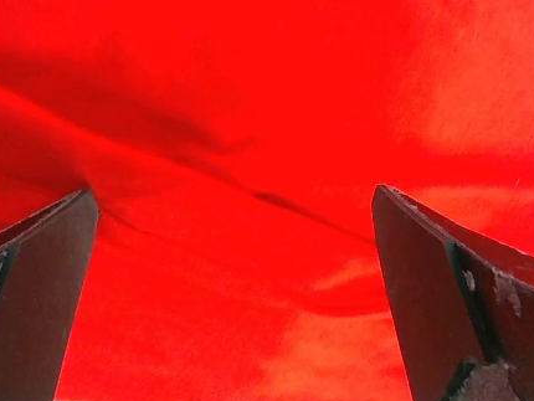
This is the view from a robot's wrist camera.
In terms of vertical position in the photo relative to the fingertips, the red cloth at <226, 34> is further up.
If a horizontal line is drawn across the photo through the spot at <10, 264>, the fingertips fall above it.
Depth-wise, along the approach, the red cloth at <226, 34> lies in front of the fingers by 4.9 centimetres.
